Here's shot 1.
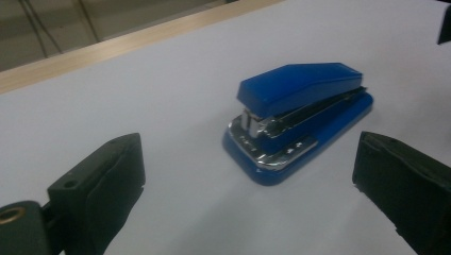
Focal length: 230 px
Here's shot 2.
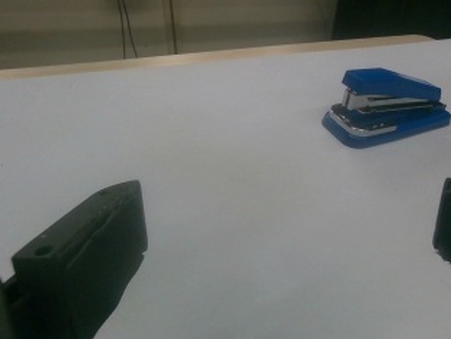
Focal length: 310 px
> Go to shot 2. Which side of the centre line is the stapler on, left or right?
Right.
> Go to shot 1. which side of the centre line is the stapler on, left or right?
Right.
